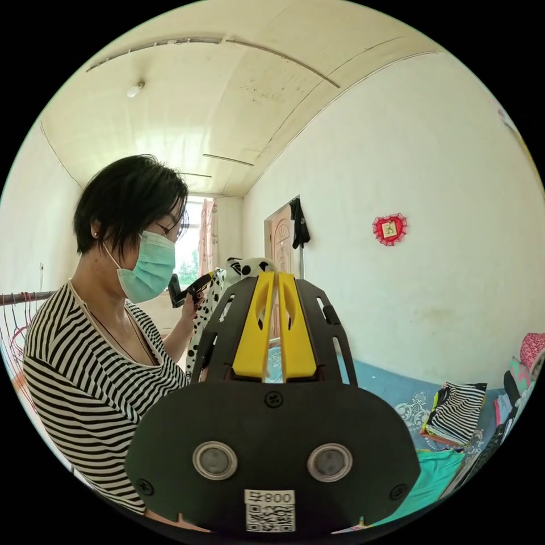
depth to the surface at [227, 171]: 300.2 centimeters.
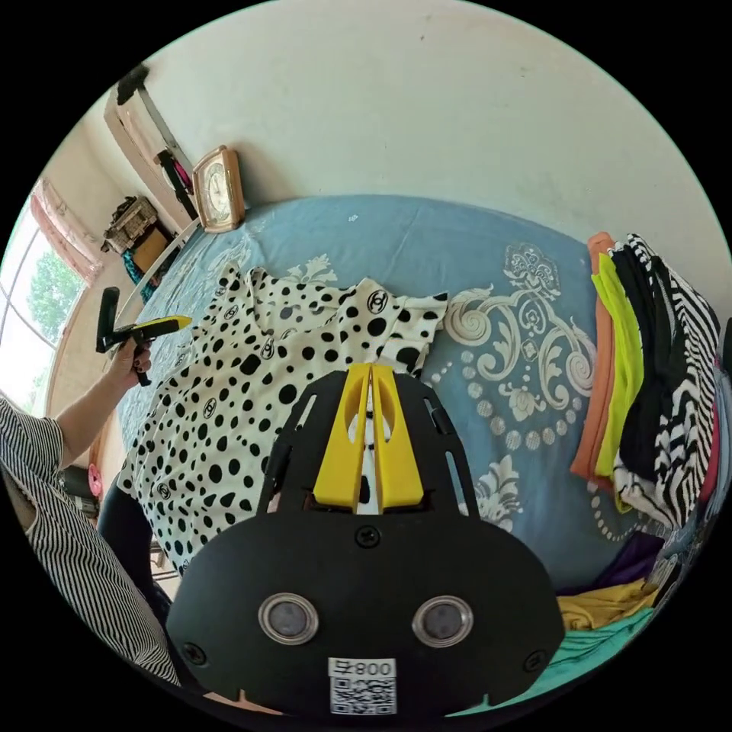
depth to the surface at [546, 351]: 24.9 centimeters.
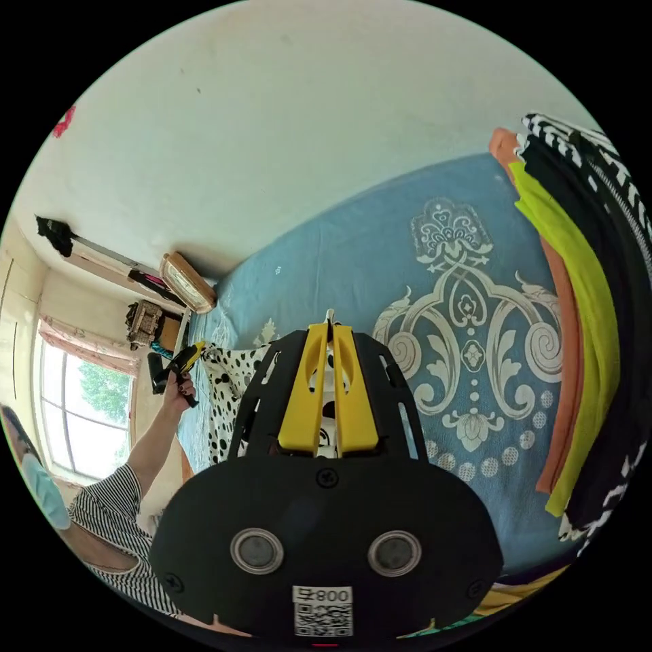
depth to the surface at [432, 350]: 21.7 centimeters.
